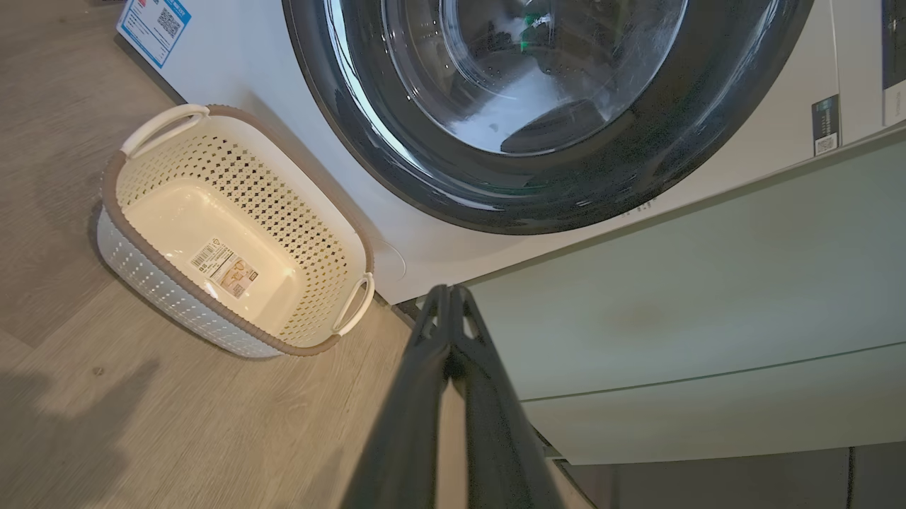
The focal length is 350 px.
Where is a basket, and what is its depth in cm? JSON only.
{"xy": [228, 239], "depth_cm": 49.5}
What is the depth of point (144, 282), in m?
0.339
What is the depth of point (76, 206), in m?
0.369
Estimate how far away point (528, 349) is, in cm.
69.5
